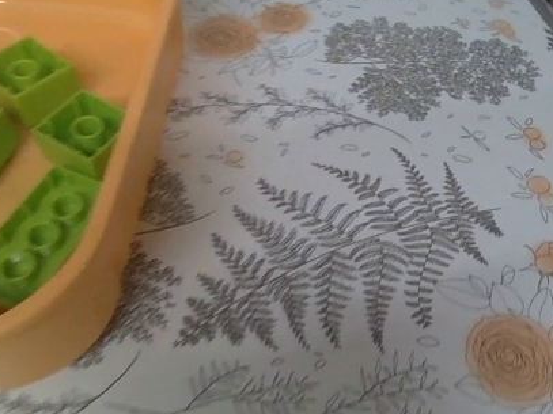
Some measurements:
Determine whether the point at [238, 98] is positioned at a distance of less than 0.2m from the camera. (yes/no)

No.

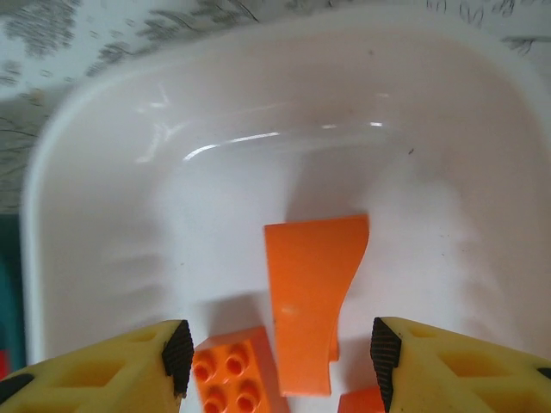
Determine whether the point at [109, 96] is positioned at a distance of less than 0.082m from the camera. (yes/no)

No.

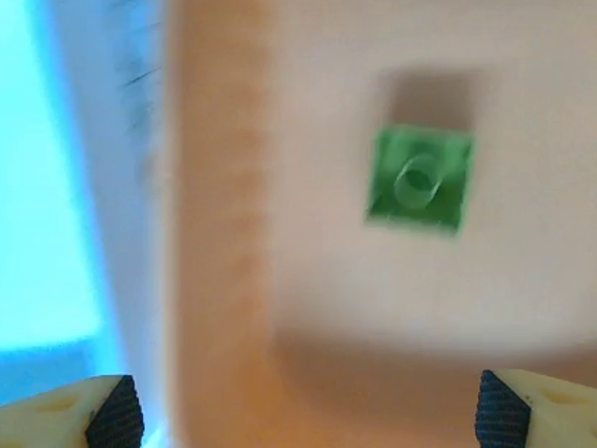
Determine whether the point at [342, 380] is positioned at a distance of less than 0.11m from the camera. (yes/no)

No.

